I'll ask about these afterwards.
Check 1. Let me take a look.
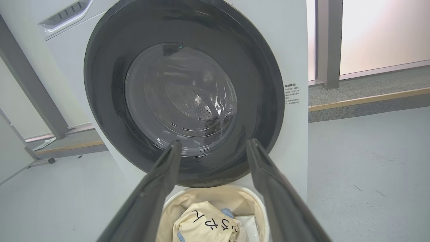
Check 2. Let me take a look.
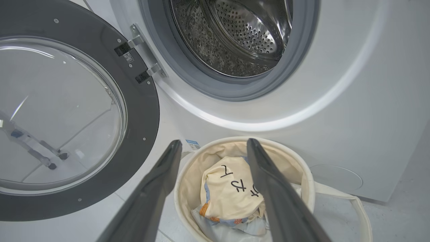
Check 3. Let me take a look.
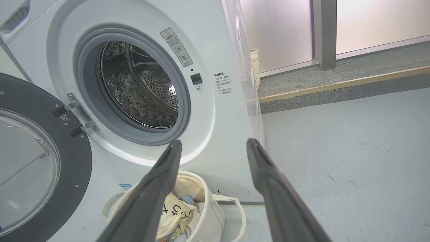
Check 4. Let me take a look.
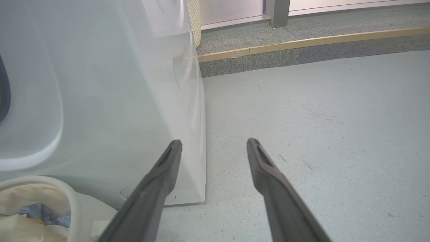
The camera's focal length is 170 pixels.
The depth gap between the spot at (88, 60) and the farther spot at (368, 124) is 0.362 m.
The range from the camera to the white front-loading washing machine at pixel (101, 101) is 0.172 m.
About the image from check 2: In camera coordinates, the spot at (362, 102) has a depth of 0.232 m.
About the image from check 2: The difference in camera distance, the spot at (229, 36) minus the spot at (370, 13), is 0.497 m.
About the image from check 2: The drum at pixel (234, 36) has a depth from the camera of 0.664 m.
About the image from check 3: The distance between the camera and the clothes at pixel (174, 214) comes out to 0.448 m.
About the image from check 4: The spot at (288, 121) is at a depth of 0.566 m.
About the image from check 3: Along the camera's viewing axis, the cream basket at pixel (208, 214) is 0.396 m out.
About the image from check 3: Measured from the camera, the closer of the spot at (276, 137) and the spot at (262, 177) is the spot at (262, 177).
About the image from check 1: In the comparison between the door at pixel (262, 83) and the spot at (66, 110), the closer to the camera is the door at pixel (262, 83).
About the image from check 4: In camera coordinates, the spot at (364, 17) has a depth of 0.858 m.
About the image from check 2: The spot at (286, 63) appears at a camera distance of 0.270 m.
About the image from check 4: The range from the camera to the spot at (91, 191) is 0.316 m.
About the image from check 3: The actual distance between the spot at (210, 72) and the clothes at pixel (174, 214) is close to 0.382 m.
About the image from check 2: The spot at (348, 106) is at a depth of 0.246 m.
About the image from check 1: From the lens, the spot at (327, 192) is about 0.626 m away.
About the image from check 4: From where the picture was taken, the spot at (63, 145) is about 0.219 m away.
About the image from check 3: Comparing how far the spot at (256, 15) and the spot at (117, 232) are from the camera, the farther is the spot at (256, 15).
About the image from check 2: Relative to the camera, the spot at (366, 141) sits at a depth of 0.271 m.
